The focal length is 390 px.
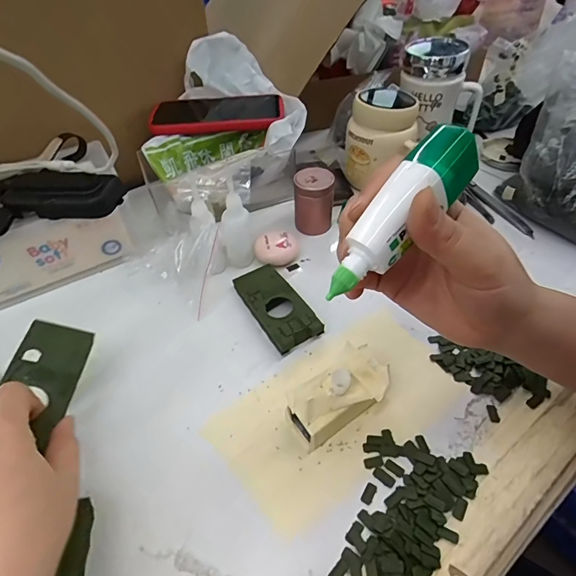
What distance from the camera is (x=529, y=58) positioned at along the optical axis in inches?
23.35

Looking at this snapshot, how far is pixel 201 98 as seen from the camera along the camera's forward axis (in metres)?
0.534

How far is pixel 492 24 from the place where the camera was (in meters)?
0.823

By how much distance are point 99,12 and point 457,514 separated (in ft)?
2.328

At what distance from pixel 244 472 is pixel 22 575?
0.141 m

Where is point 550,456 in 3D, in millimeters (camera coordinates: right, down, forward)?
(193, 124, 287)

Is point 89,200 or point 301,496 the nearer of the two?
point 301,496

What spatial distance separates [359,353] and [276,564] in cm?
15.5

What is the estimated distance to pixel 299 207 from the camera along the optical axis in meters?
0.446

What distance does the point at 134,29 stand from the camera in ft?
1.808

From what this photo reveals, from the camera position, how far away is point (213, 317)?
38.6 cm

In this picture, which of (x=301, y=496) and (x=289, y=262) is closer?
(x=301, y=496)

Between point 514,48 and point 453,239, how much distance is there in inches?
24.07

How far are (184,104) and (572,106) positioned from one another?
0.487m

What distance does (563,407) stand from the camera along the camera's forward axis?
30.8 centimetres

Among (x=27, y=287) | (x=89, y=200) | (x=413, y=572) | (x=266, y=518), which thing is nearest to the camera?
(x=413, y=572)

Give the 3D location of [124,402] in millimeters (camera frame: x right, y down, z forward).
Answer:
(-143, 100, 340)

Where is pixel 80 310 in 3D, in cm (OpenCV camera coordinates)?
(-22.2, 2.4, 41.5)

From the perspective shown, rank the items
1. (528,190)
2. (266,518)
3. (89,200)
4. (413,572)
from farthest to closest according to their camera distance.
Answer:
(528,190)
(89,200)
(266,518)
(413,572)

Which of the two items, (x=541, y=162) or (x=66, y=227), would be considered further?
(x=541, y=162)

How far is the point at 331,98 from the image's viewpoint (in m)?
0.613

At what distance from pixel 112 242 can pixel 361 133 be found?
1.027 feet

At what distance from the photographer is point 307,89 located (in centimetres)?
62.0
